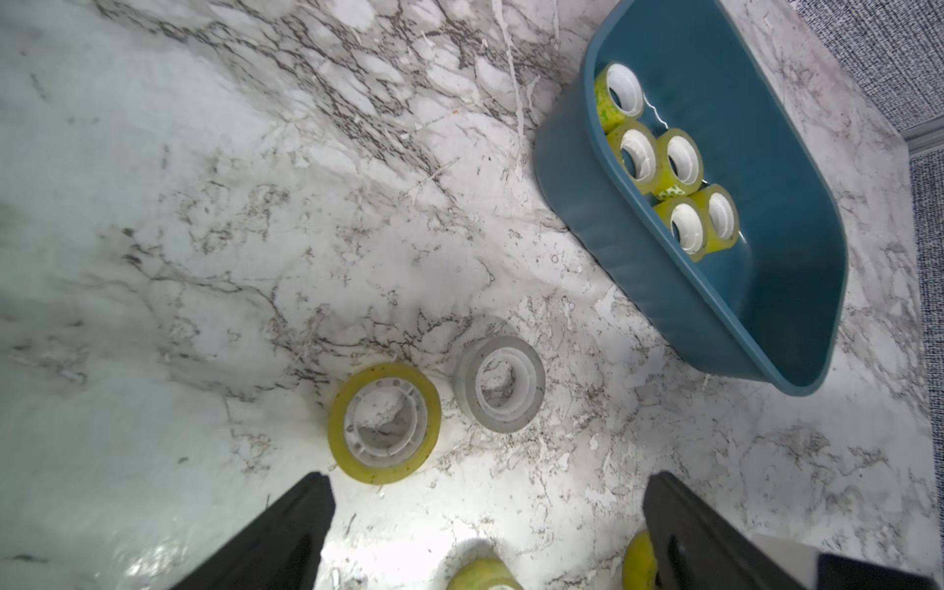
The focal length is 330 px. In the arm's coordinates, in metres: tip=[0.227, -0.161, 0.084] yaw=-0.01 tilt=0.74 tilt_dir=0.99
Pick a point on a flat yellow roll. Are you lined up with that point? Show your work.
Flat yellow roll: pixel (384, 423)
Spot straight below the gripper: (424, 438)
Gap right in the picture ≈ -0.014 m
Gap up in the picture ≈ 0.004 m
Picture right, in the arm's axes = (cos(yaw), sin(yaw)) = (cos(-0.01), sin(-0.01)) = (1.000, -0.010)
Picture up, in the arm's axes = (-sin(yaw), cos(yaw)) = (0.010, 1.000)
Move = gap right × picture right + gap up × picture up = -0.014 × (1.000, -0.010) + 0.004 × (0.010, 1.000) = (-0.014, 0.004) m
Goal = tip + move = (0.227, -0.161) + (-0.014, 0.004) = (0.213, -0.157) m
Length of the move = √((-0.014)² + 0.004²) = 0.015 m
Lined up (within 0.02 m)? 0.015 < 0.02, so yes
